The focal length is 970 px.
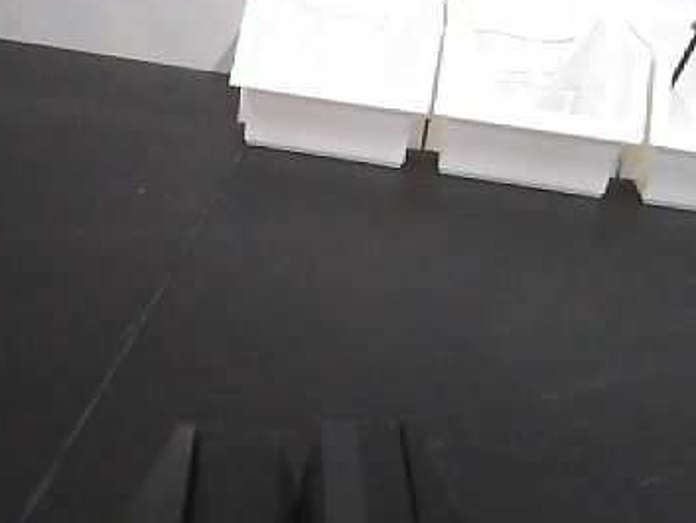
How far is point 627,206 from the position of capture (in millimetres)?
777

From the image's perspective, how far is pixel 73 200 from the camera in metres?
0.644

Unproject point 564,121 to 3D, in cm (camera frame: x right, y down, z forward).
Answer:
(16.4, -10.7, 75.2)

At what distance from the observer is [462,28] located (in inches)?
32.01

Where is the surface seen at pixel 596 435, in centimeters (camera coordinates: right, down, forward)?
(11.9, 8.3, 48.0)

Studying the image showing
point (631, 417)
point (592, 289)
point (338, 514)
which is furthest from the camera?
point (592, 289)

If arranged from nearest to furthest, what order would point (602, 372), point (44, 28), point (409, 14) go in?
point (602, 372) < point (409, 14) < point (44, 28)

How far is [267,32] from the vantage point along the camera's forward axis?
30.55 inches

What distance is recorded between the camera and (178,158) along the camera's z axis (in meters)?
0.742

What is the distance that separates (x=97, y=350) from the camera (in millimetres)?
482

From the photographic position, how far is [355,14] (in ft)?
2.889

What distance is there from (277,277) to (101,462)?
0.661ft

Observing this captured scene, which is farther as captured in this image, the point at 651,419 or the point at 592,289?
the point at 592,289

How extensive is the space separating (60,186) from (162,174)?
78 mm

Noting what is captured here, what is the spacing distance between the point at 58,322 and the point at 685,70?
1.937ft

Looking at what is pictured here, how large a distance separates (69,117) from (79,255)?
0.855 feet

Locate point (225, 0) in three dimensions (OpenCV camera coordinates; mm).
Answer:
(-120, -255, 947)

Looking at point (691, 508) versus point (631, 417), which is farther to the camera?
point (631, 417)

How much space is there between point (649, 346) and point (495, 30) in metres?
0.390

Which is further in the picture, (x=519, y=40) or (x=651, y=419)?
(x=519, y=40)

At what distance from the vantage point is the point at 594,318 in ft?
1.946

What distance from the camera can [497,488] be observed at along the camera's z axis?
431mm

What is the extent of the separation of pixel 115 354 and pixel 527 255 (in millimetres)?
302
